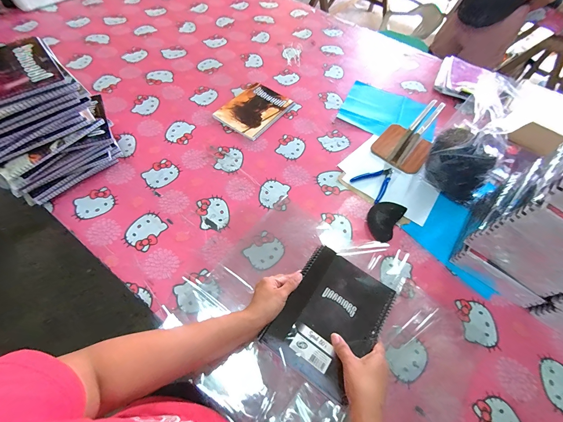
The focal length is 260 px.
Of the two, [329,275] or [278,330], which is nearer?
[278,330]

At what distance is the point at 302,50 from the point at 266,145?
0.485 m

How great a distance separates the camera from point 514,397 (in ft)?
1.435

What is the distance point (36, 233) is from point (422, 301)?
5.621 ft

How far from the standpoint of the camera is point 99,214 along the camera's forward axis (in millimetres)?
572

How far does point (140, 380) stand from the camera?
31.3 cm

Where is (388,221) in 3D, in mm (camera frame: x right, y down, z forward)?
(235, 22, 568)

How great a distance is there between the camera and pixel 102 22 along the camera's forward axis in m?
0.958

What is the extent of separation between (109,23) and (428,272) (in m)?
1.329

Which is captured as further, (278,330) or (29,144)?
(29,144)

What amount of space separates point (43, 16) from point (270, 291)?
4.175ft

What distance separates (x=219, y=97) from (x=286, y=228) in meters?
0.475

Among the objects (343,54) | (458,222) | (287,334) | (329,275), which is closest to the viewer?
(287,334)

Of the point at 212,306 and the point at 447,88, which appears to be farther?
the point at 447,88

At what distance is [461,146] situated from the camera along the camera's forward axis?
51.2cm

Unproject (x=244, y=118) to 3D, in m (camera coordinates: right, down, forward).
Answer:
(-0.105, -0.262, 0.732)

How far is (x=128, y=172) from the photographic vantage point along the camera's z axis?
0.626 m

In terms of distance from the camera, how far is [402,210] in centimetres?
58.9

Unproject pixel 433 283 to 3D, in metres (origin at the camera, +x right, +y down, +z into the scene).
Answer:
(0.313, 0.150, 0.533)

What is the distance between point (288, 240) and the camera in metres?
0.560

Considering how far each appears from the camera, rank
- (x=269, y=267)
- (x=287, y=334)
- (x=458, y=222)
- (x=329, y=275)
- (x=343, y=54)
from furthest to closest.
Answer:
(x=343, y=54) > (x=458, y=222) > (x=269, y=267) > (x=329, y=275) > (x=287, y=334)

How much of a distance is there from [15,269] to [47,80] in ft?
4.222

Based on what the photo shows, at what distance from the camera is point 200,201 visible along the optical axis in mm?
595
